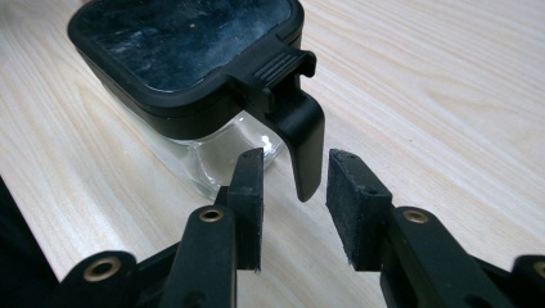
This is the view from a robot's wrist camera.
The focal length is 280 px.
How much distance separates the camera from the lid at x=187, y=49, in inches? Roughly 3.7 in.
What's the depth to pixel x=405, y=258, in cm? About 6.0 cm from the camera.
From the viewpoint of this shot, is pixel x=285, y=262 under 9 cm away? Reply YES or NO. NO
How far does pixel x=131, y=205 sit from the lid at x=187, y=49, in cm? Just about 10.7 cm.
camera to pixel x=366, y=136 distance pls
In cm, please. That's 18.2 cm.
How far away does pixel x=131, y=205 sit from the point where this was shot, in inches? Its depth is about 6.3 in.
